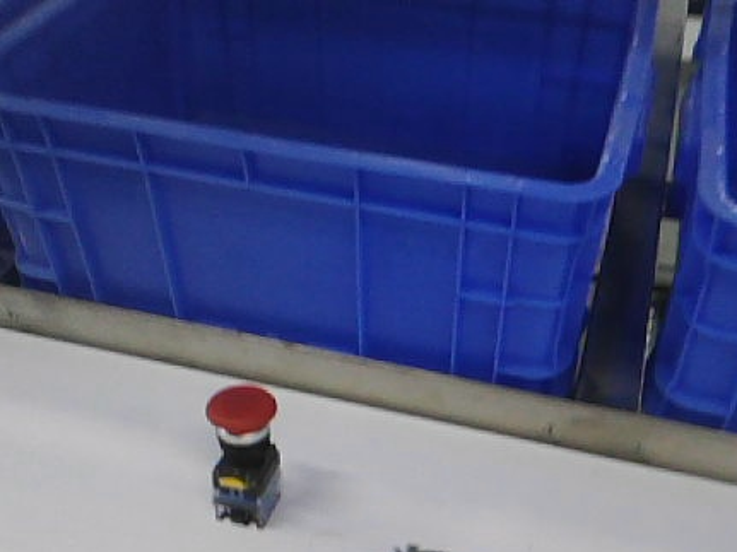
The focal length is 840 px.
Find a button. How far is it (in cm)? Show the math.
Location: (241, 453)
Endpoints: (239, 384), (250, 524)
Apparent size = sqrt((250 - 239)**2 + (524 - 384)**2) = 140 px
Real size ~ 8.4 cm
Depth = focal length * real size / apparent size = 840 * 8.4 / 140 = 50.4 cm
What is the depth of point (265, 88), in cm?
79.8
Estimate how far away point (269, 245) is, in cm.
53.7
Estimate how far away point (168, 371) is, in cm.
61.2
